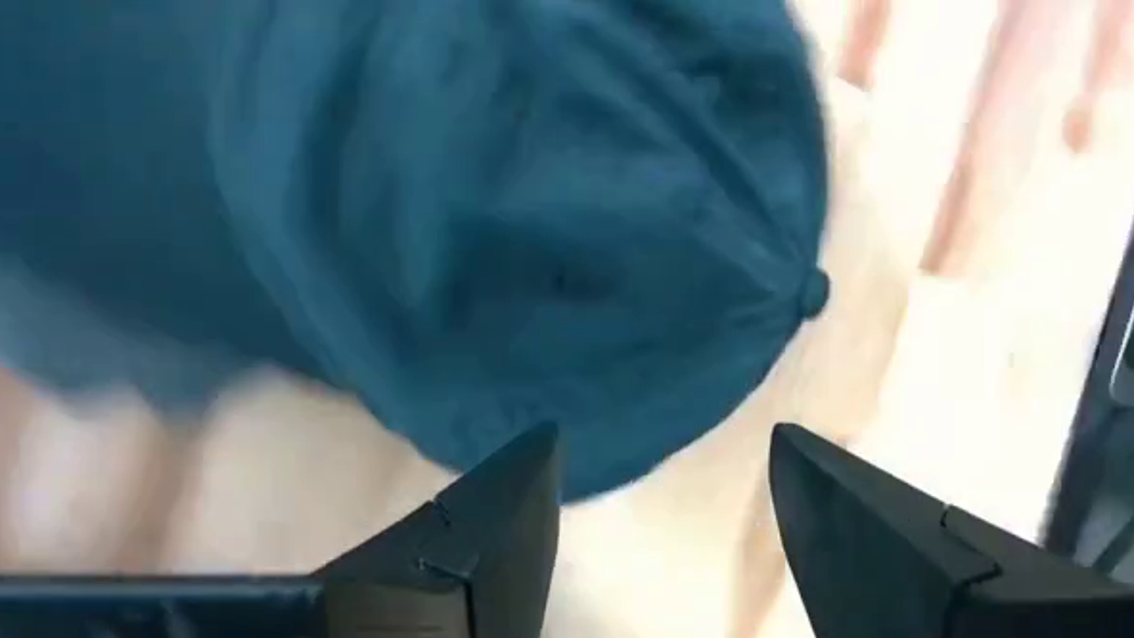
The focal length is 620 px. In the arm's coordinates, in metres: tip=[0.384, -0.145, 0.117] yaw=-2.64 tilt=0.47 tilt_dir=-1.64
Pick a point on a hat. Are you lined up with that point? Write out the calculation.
Hat: at (521, 171)
Where the gripper would land: (591, 431)
Offset right in the image ≈ -0.021 m
Offset up in the image ≈ 0.059 m
Image right, in the arm's axes = (cos(yaw), sin(yaw)) = (cos(-2.64), sin(-2.64)) = (-0.877, -0.481)
Image up, in the arm's axes = (-sin(yaw), cos(yaw)) = (0.481, -0.877)
Move = offset right · image right + offset up · image up = -0.021 · (-0.877, -0.481) + 0.059 · (0.481, -0.877) = (0.047, -0.042) m
Target = tip + move = (0.384, -0.145) + (0.047, -0.042) = (0.431, -0.187) m
Distance to move = √(0.047² + (-0.042)²) = 0.063 m
Lined up (within 0.02 m)? 0.063 ≥ 0.02, so no
